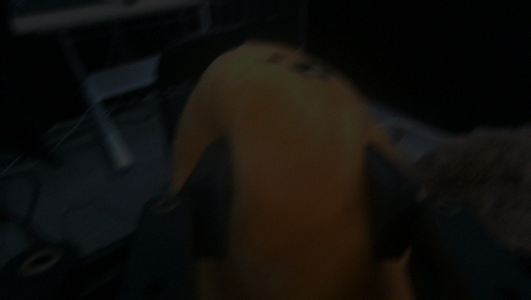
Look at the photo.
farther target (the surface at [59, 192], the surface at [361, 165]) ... the surface at [59, 192]
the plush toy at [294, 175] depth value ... 3 inches
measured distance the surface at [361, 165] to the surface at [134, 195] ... 54 inches
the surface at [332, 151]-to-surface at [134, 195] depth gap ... 47 inches
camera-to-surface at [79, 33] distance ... 57 inches
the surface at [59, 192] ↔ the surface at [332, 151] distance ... 64 inches
